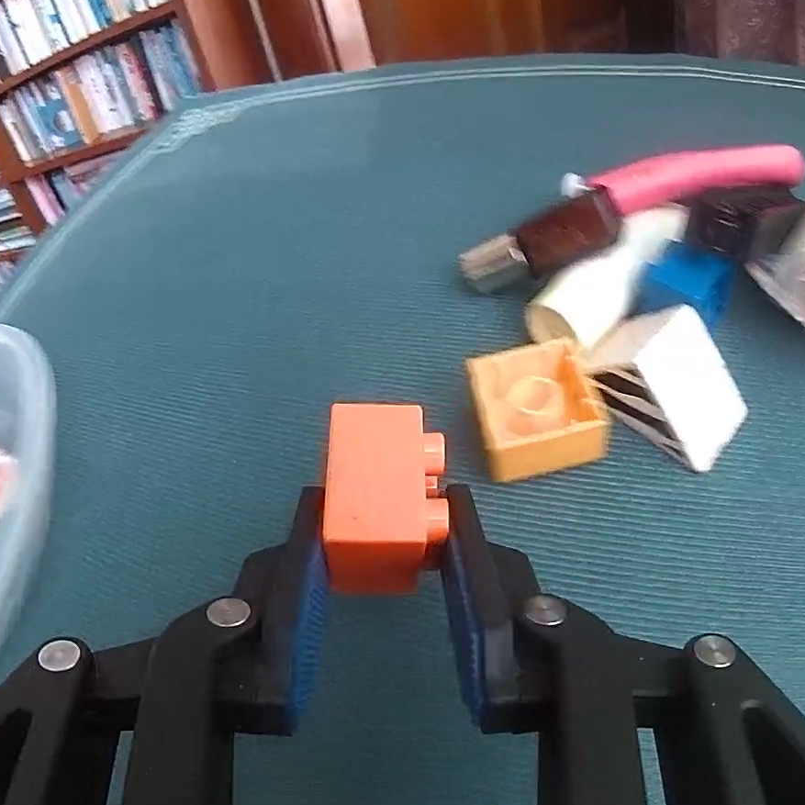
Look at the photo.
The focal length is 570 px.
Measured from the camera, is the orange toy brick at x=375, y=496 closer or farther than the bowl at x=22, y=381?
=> closer
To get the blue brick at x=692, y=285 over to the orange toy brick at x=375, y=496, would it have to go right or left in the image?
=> left
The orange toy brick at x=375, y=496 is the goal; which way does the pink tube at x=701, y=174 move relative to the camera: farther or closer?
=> closer
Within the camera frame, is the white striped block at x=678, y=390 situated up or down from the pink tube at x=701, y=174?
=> down
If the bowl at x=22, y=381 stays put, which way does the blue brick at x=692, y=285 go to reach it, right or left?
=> left
